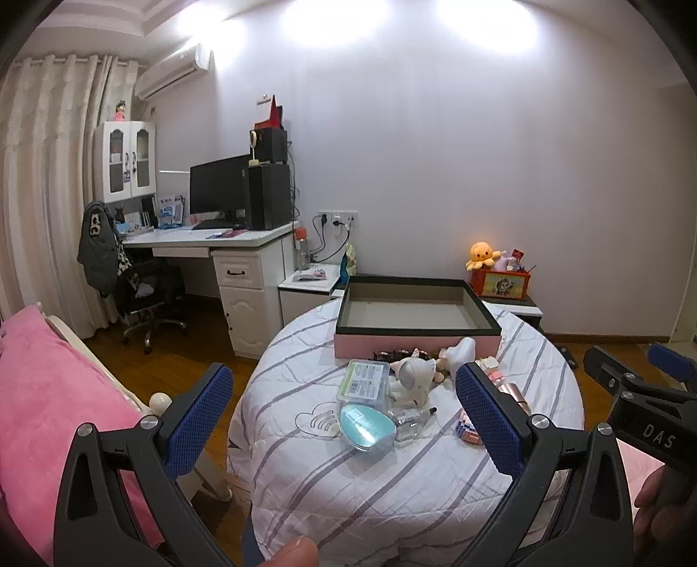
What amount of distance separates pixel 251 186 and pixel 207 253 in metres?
0.431

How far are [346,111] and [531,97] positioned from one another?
1206 millimetres

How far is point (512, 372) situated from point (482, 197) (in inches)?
52.15

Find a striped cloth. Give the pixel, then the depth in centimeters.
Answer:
(392, 480), 22.2 centimeters

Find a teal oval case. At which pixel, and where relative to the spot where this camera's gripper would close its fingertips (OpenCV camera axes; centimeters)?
(365, 425), offset (2.5, 11.5, 13.1)

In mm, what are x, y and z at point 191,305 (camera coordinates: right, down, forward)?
(-1362, 161, 2154)

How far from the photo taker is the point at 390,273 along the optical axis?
167.4 cm

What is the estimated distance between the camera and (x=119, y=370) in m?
1.255

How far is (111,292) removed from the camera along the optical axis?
1.203 meters

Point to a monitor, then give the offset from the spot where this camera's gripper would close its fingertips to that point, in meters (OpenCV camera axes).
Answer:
[218,192], offset (-0.825, -0.665, 1.449)

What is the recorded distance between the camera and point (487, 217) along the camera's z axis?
1402 mm

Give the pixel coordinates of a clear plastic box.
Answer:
(365, 380)

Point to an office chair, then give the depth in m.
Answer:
[130,301], 1.369 m

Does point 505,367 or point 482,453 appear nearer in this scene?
point 482,453

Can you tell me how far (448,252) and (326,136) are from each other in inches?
40.46

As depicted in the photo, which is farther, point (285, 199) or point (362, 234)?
point (362, 234)

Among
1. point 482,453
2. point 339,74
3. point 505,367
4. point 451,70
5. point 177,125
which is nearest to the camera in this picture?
point 482,453

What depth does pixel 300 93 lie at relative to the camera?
1377 mm

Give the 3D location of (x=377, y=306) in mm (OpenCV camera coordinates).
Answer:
(78, 43, 598)

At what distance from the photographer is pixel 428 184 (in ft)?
4.673

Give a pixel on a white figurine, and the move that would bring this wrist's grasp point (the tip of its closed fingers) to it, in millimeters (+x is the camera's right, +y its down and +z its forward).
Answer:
(412, 377), offset (86, 76, 177)

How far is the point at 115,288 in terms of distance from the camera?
128.1 centimetres

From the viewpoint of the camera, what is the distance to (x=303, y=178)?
5.201 feet
